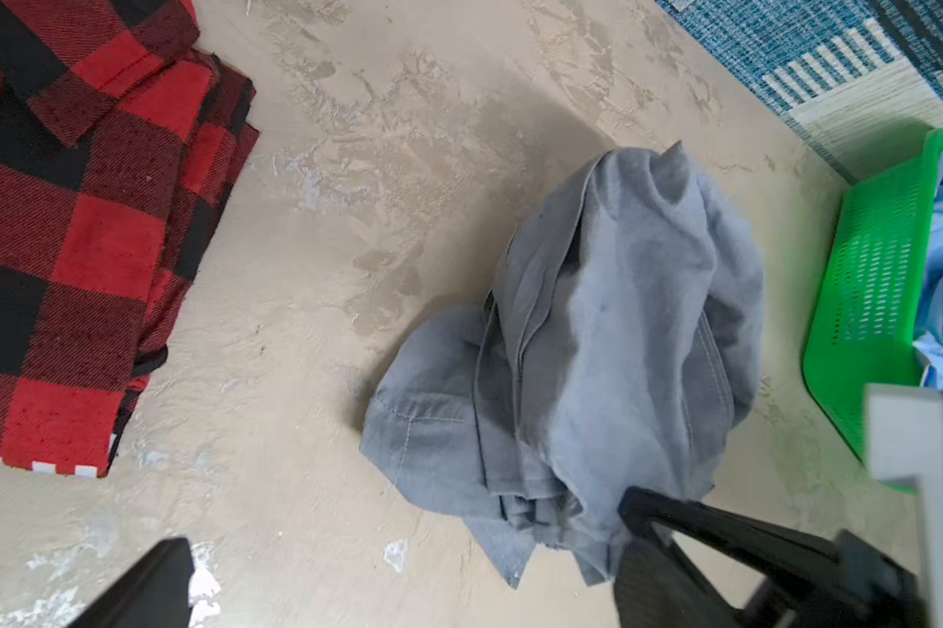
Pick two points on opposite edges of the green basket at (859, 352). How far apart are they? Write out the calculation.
Real size ≈ 30.7 cm
Edge pixels: (844, 438), (914, 158)
Apparent size = √((914 − 844)² + (438 − 158)²) = 289 px
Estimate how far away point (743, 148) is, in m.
0.53
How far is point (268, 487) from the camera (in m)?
0.26
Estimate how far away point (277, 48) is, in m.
0.30
